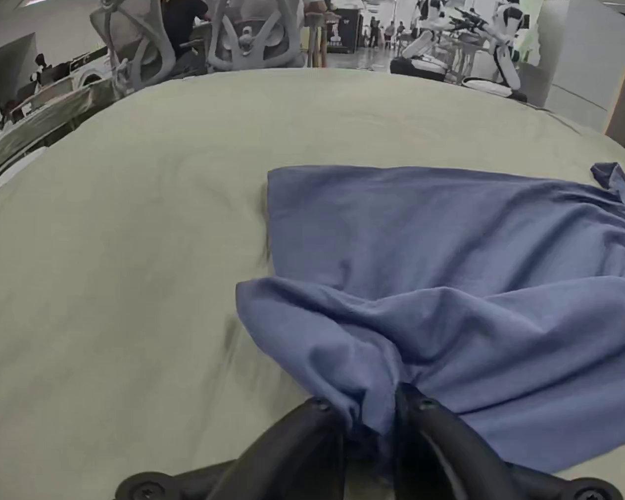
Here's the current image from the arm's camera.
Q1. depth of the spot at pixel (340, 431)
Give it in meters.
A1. 0.079 m

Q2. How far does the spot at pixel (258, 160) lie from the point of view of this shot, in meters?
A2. 0.276 m

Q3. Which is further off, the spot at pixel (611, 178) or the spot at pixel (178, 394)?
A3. The spot at pixel (611, 178)

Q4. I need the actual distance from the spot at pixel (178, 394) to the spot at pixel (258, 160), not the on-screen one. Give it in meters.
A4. 0.225 m

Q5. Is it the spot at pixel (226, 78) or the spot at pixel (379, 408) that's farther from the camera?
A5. The spot at pixel (226, 78)

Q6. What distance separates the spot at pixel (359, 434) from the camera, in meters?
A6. 0.086 m

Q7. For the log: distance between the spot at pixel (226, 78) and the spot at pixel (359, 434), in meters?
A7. 0.954 m

